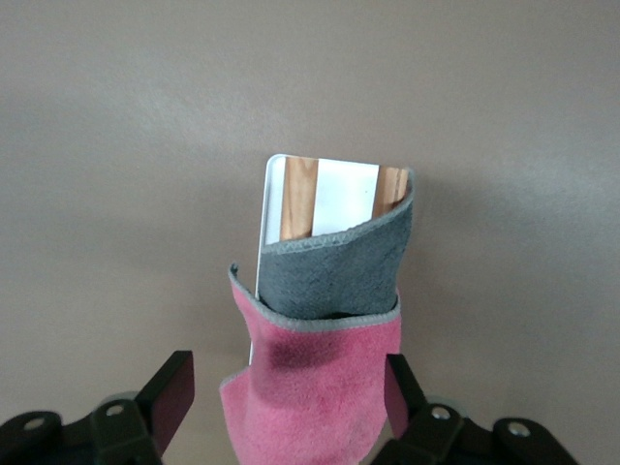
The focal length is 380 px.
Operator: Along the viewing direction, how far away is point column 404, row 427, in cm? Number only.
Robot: 11.8
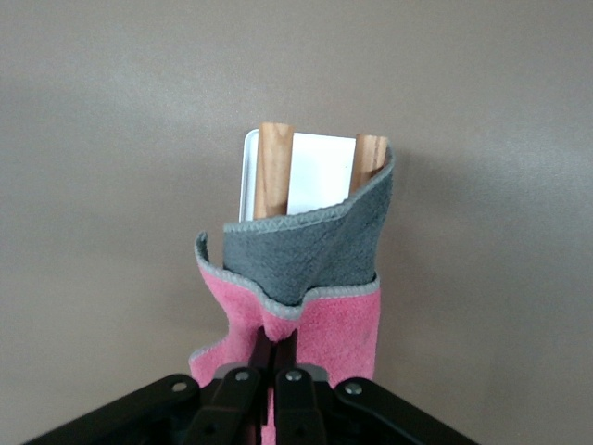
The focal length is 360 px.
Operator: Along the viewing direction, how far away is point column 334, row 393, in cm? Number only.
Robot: 11.0
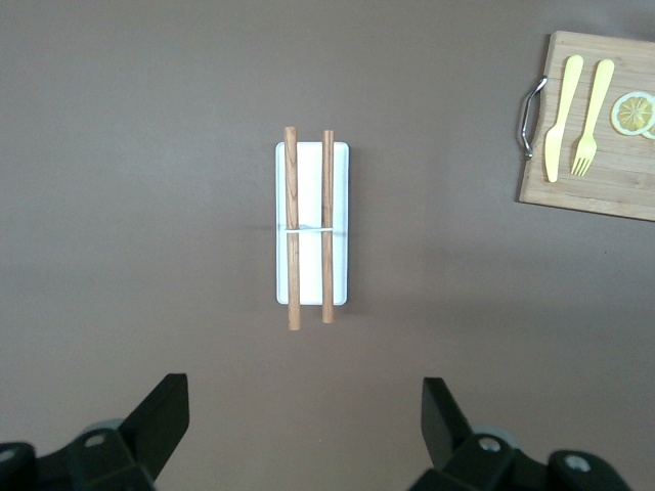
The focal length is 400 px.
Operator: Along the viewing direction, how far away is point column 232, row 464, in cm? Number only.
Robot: 64.2
